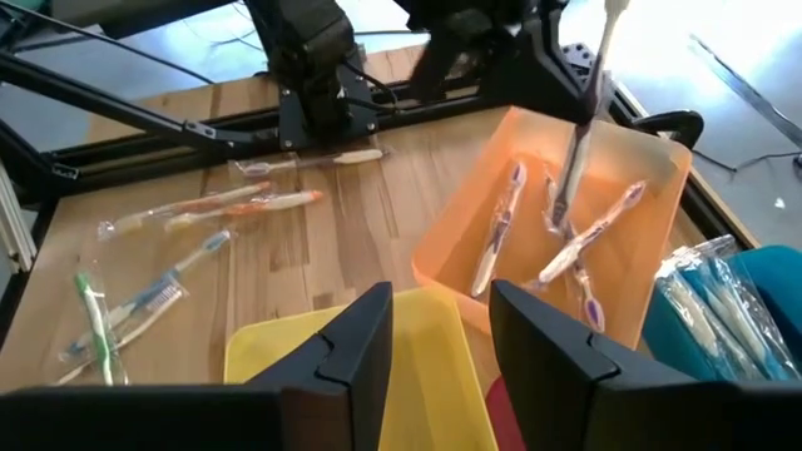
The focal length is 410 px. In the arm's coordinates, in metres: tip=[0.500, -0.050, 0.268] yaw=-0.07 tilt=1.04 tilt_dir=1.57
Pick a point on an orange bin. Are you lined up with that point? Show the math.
Orange bin: pixel (550, 238)
Spot straight below the gripper: below the picture
Error right in the picture ≈ 0.106 m
Error up in the picture ≈ 0.200 m
Picture right, in the arm's axes = (cos(yaw), sin(yaw)) = (cos(-0.07), sin(-0.07)) = (0.998, -0.070)
Picture up, in the arm's axes = (-sin(yaw), cos(yaw)) = (0.070, 0.998)
Move = error right × picture right + error up × picture up = 0.106 × (0.998, -0.070) + 0.200 × (0.070, 0.998) = (0.120, 0.192) m
Goal = tip + move = (0.500, -0.050) + (0.120, 0.192) = (0.620, 0.142) m
Length of the move = √(0.120² + 0.192²) = 0.226 m
Lined up (within 0.02 m)? 0.226 ≥ 0.02, so no
